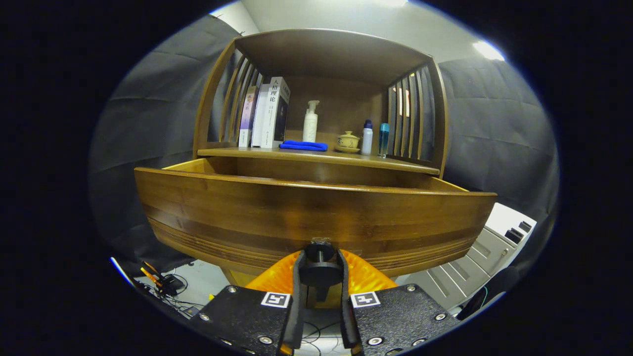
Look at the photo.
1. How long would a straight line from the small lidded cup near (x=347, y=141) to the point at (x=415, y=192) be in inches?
16.0 in
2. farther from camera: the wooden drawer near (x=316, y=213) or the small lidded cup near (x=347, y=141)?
The small lidded cup
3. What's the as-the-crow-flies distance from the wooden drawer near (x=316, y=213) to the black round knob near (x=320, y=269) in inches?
2.1 in
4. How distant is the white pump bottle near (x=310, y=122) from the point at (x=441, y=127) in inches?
15.3 in
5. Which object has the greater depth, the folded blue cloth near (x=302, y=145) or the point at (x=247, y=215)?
The folded blue cloth near (x=302, y=145)
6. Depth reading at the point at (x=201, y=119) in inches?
9.7 in
